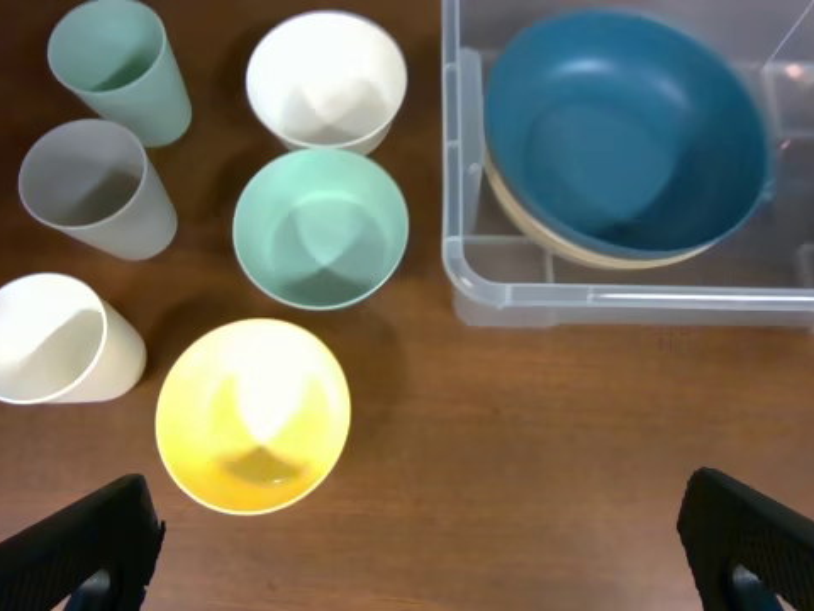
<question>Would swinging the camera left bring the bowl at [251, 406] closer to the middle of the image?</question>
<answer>yes</answer>
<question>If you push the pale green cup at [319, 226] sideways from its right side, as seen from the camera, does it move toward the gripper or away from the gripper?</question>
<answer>away from the gripper</answer>
